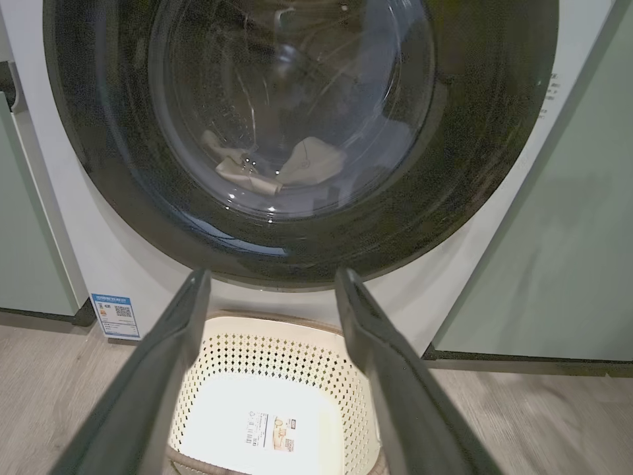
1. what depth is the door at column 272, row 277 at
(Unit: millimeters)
430 mm
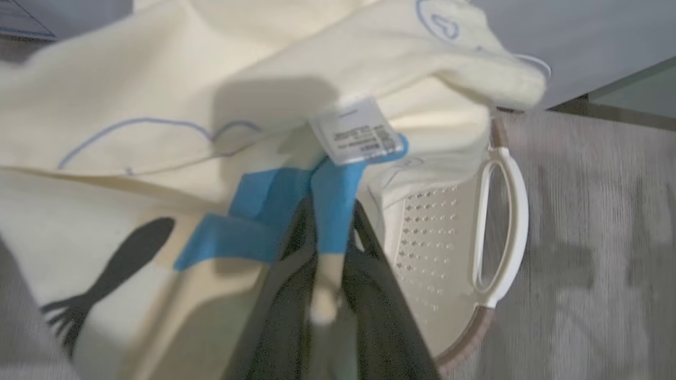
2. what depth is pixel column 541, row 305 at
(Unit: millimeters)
422 mm
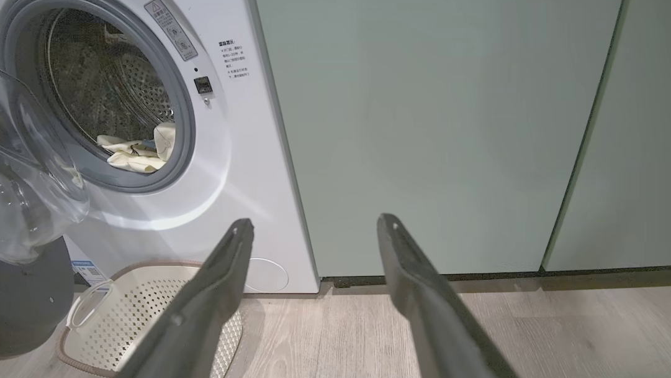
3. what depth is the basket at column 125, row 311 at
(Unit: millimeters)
612 mm
